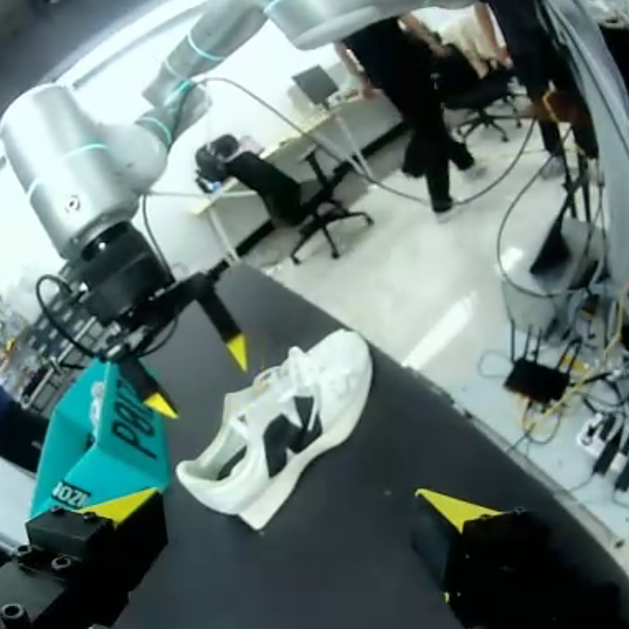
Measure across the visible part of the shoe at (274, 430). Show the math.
Real size ≈ 27.6 cm
Endpoints: (205, 504), (361, 339)
Size in pixels = √((361 − 205)² + (504 − 339)²) = 227 px
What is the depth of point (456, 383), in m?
1.199
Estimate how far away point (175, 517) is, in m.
0.503
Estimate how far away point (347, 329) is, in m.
0.548
